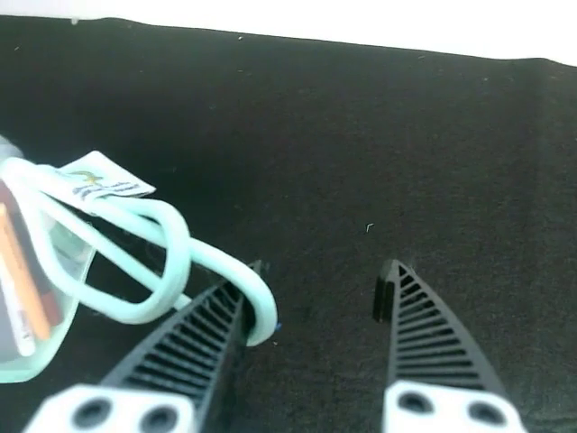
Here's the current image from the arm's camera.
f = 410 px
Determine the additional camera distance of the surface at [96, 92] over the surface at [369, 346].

11.8 cm

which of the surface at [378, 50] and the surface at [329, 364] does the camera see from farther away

The surface at [378, 50]

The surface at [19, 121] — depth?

42.3 cm

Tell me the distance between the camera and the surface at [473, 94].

37.8 cm

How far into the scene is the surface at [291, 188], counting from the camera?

36.2 cm

